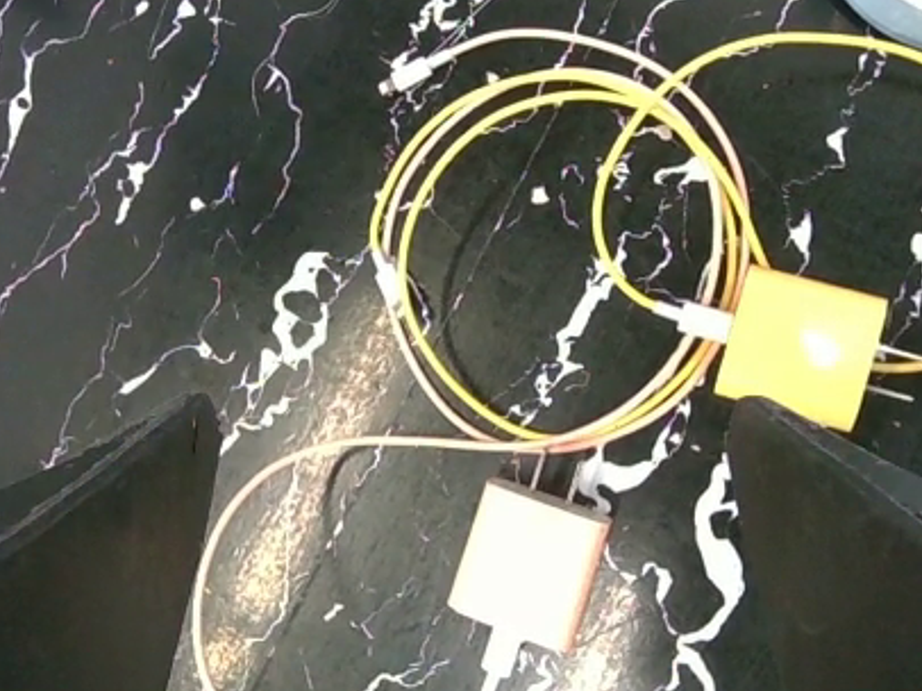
Relative to my fingers, the yellow plug at pixel column 802, row 344 is on my right.
In the gripper's forward direction, the gap from the tips to the yellow plug at pixel column 802, row 344 measures 0.079 meters.
